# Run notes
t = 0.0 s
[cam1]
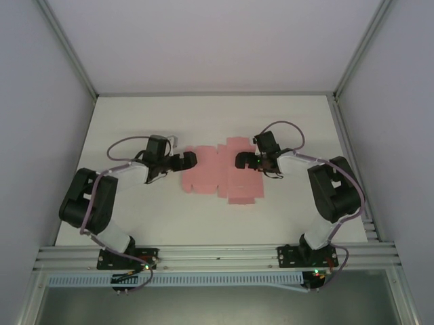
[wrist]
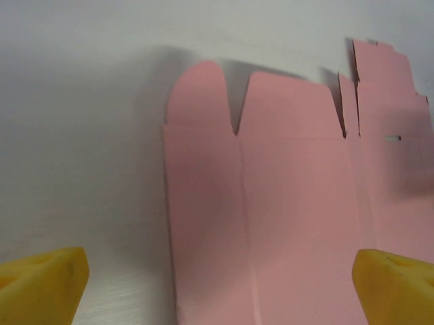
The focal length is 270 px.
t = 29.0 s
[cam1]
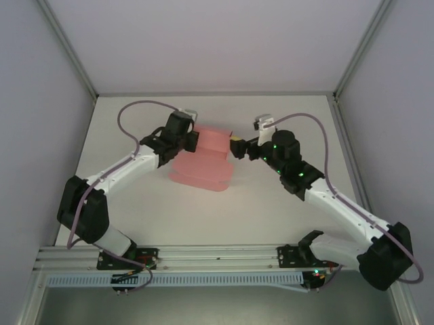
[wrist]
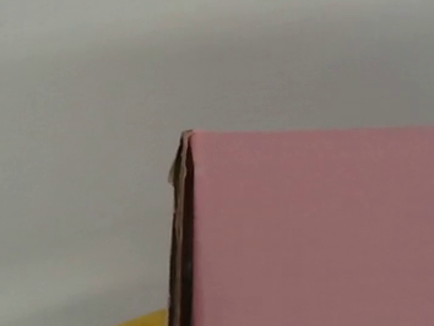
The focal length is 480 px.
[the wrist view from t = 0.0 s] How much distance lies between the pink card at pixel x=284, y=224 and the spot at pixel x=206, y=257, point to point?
0.055 metres

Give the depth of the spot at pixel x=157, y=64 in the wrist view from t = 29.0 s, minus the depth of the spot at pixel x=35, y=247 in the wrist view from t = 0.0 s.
0.208 metres

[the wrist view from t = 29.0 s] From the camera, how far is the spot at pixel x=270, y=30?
0.318 metres

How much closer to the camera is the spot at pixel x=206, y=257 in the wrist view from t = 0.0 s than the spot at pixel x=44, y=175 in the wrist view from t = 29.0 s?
0.147 metres

